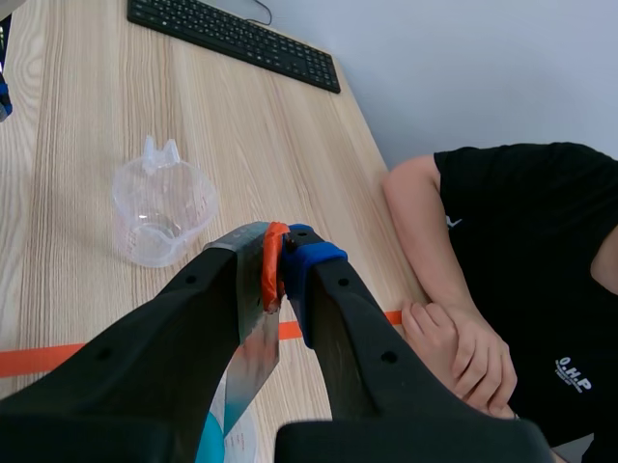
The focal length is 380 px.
Q: Grasp planning: width of the measuring cup? Use mm. Reply in plain English.
A: The measuring cup measures 91 millimeters across.
Q: Depth-wise, the measuring cup or the black keyboard: which comes first? Reply in plain English.
A: Weighing the measuring cup against the black keyboard for camera distance, the nearer is the measuring cup.
Q: Quick check: how far is the black keyboard at pixel (191, 21) from the measuring cup at pixel (164, 197)? Use mm. Reply in plain English.
A: distance from the black keyboard at pixel (191, 21) to the measuring cup at pixel (164, 197) is roughly 401 millimeters
